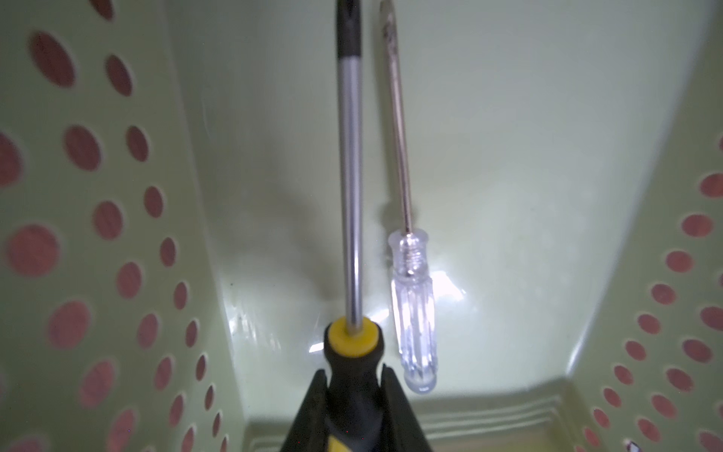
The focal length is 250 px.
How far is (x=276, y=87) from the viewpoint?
0.088 meters

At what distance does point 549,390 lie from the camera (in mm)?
159

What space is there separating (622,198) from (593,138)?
35 millimetres

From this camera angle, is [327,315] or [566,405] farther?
[566,405]

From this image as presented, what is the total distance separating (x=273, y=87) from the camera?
0.290 ft

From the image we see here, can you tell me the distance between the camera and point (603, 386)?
0.445 feet

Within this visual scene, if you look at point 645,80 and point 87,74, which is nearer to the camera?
point 87,74

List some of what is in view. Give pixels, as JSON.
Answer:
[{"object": "clear-handled screwdriver", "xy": [413, 313]}]

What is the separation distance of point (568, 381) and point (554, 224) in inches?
4.13

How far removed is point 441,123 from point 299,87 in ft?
0.180

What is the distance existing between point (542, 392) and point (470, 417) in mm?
48

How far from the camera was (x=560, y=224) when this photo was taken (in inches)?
4.72

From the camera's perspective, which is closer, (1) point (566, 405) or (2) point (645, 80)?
(2) point (645, 80)

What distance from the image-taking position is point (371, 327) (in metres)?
0.081

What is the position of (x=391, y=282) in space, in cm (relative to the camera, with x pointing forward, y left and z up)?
(12.0, -1.6, -2.3)

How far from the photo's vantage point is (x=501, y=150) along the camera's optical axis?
10.5 centimetres

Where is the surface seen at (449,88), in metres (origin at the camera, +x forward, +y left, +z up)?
(0.095, -0.035, 0.049)

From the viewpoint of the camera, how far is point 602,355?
136 mm
